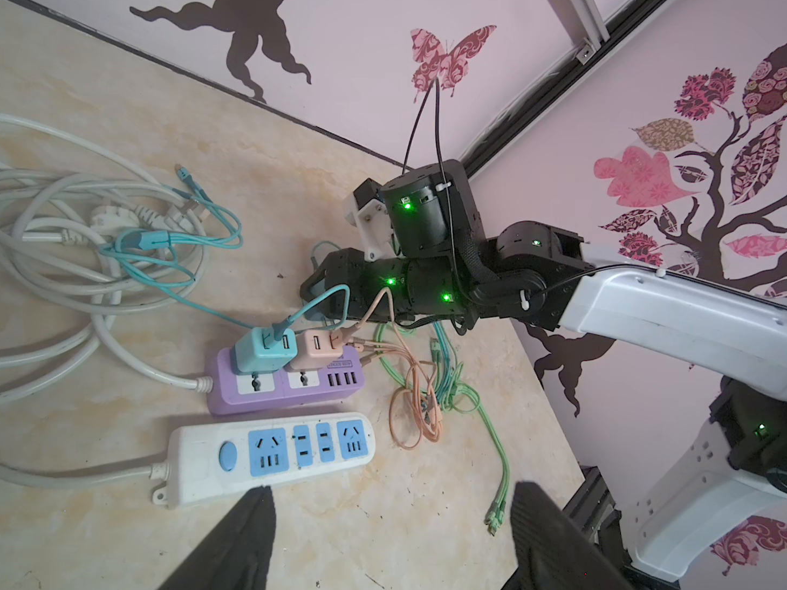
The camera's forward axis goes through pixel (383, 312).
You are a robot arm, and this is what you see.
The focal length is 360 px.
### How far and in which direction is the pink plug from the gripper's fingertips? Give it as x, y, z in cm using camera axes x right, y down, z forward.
(-6.7, -0.7, 23.4)

